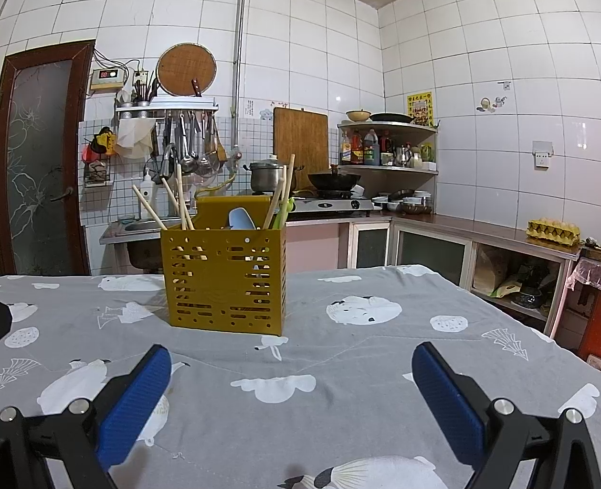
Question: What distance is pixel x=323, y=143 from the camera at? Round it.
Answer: 202 cm.

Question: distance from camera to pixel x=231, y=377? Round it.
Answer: 26 cm.

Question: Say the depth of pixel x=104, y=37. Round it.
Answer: 112 cm.

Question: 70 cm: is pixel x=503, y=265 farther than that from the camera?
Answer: Yes.

